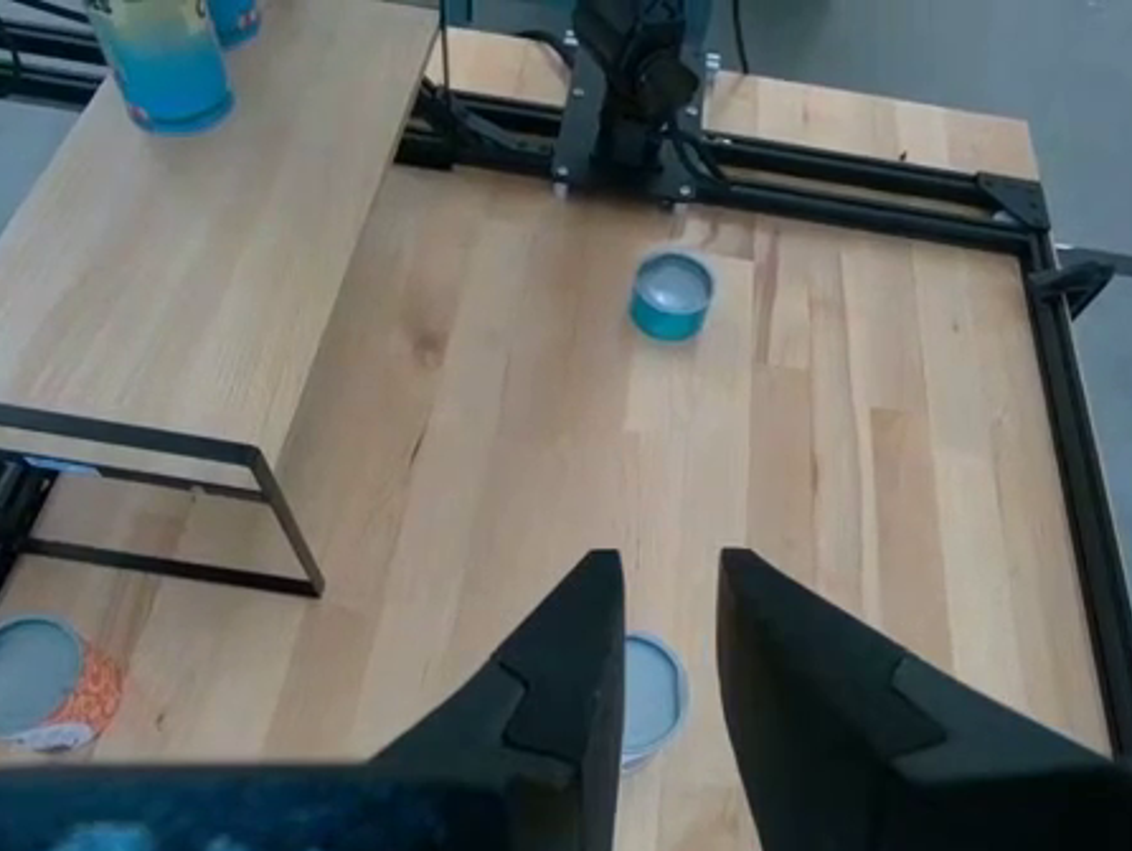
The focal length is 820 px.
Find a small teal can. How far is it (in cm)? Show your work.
Pixel: (673, 288)
Edge pixels: (663, 340), (680, 252)
Apparent size = √((680 − 663)² + (340 − 252)²) = 90 px
Real size ≈ 7.3 cm
Depth = focal length × real size ÷ apparent size = 820 × 7.3 ÷ 90 = 66.5 cm
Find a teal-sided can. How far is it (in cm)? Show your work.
Pixel: (171, 39)
Edge pixels: (114, 74), (219, 43)
Apparent size = √((219 − 114)² + (74 − 43)²) = 109 px
Real size ≈ 6.3 cm
Depth = focal length × real size ÷ apparent size = 820 × 6.3 ÷ 109 = 47.4 cm
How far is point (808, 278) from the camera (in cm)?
70.2
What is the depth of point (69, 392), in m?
0.415
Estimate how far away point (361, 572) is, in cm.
53.6
